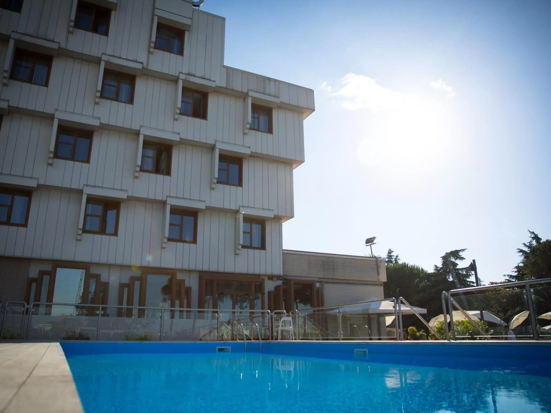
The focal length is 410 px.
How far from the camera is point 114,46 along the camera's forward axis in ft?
55.2

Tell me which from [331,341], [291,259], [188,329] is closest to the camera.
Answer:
[331,341]

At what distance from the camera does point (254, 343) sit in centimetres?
1380

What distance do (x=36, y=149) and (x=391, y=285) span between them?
39.5 m

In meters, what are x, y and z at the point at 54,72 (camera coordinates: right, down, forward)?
(-8.55, -5.16, 15.75)

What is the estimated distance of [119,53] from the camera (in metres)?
16.8

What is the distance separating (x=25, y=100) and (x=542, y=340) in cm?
1685

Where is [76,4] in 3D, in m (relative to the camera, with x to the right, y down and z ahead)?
(-7.88, -8.02, 16.18)

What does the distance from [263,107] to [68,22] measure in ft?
29.1

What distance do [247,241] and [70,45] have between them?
10615 millimetres

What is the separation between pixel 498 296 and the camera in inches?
299

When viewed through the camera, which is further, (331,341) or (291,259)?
(291,259)

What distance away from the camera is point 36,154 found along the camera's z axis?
1495cm

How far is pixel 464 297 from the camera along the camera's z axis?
321 inches

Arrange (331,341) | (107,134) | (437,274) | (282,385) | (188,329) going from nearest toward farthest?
(282,385)
(331,341)
(188,329)
(107,134)
(437,274)

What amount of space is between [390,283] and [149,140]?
36186mm

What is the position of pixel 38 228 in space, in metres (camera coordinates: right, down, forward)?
(-8.45, 0.78, 14.49)

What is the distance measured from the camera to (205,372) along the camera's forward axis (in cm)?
746

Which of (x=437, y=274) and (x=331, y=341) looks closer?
(x=331, y=341)

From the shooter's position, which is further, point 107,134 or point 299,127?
point 299,127

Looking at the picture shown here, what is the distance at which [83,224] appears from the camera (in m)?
15.2

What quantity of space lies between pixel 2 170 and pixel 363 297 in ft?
54.0

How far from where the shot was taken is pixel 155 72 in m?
17.4
